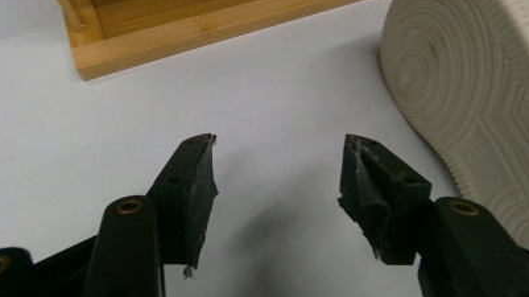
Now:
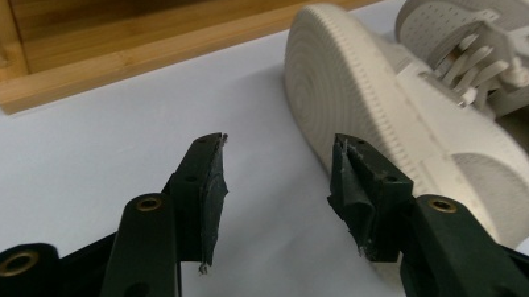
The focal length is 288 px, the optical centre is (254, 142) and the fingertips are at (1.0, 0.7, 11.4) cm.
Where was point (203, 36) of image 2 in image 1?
[285, 1]
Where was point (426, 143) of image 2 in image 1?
out of view
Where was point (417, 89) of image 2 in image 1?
out of view
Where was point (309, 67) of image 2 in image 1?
[433, 33]
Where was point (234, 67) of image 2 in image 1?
[319, 38]
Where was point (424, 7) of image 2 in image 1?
out of view
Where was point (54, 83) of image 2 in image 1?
[130, 49]
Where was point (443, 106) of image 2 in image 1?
out of view
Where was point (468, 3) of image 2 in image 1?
out of view
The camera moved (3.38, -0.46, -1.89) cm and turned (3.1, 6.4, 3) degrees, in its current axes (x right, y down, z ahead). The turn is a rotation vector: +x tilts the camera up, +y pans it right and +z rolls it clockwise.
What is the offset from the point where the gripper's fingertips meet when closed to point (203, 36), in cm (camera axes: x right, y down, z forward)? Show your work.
In image 1: (285, 1)
Lens distortion: small
With the camera's turn undone = (285, 1) rotated by (-3.1, -6.4, -3) degrees = (246, 20)
Shift in x = 246 - 203 = 43 px
Pixels from centre = 246 - 254 = -8 px
Depth = (focal length × move right - pixels from centre × move ahead) / shift = (288 × 3.38 - (-8) × (-1.89)) / 43 = (973.44 - 15.12) / 43 = 958.32 / 43 = 22.3 cm
Right of the camera = (x - centre x) × depth / focal length = (203 - 254) × 22.3 / 288 = -3.9 cm
Down from the camera = (y - centre y) × depth / focal length = (36 - 142) × 22.3 / 288 = -8.2 cm
Offset = (right, down, depth) - fingertips = (-3.9, -8.2, 22.3) - (1.0, 0.7, 11.4) = (-4.9, -8.9, 10.9) cm
Between the fingers? no
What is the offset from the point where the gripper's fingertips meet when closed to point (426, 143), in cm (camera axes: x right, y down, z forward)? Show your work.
In image 1: out of view, so can't triangulate
Depth ≈ 11.3 cm
Right of the camera = (x - centre x) × depth / focal length = (426 - 254) × 11.3 / 288 = 6.7 cm
Down from the camera = (y - centre y) × depth / focal length = (143 - 142) × 11.3 / 288 = 0.0 cm
Offset = (right, down, depth) - fingertips = (6.7, 0.0, 11.3) - (1.0, 0.7, 11.4) = (5.7, -0.7, -0.1) cm
Between the fingers? no
